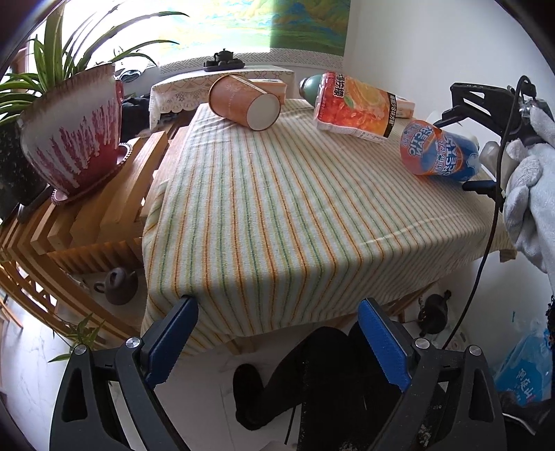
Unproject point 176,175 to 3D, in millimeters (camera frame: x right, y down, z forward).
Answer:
(-94, -56, 175)

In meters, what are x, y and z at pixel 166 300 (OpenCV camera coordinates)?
(-0.064, 0.037, 0.107)

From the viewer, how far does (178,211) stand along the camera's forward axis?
0.473 feet

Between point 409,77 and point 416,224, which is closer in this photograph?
point 416,224

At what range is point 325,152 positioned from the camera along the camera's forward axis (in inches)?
8.68

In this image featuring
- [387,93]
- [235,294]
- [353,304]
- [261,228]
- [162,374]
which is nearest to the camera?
[162,374]

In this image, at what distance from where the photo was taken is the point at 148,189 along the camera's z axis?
23.6 centimetres

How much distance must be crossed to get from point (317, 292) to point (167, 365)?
10.3 centimetres

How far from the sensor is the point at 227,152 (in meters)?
0.207

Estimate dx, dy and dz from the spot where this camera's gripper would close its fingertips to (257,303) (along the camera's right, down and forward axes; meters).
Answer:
(-0.013, 0.008, -0.001)

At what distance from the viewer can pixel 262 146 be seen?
21.8 centimetres

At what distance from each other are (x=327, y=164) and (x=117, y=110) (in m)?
0.267

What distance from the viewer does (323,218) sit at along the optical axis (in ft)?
0.489

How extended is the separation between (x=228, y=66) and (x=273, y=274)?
1.289 meters

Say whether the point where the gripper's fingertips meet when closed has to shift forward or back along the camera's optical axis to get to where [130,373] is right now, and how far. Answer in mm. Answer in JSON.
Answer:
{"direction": "back", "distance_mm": 84}

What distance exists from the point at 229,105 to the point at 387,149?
0.728 ft

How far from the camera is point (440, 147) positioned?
6.77 inches

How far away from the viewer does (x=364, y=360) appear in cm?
32.7

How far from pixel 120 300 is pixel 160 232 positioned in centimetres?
50.4

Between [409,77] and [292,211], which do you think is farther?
[409,77]

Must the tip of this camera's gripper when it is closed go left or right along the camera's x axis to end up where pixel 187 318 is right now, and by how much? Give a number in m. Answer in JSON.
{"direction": "left", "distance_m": 0.046}

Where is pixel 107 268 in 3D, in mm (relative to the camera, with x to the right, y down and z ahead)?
(-528, 100, 497)

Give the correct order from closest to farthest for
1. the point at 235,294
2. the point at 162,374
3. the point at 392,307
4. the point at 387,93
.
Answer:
1. the point at 162,374
2. the point at 235,294
3. the point at 387,93
4. the point at 392,307

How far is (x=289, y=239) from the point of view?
133 mm

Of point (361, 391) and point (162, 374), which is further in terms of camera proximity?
point (361, 391)

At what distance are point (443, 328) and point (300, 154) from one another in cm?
104.5

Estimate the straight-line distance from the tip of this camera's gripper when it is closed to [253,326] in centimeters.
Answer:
4.7
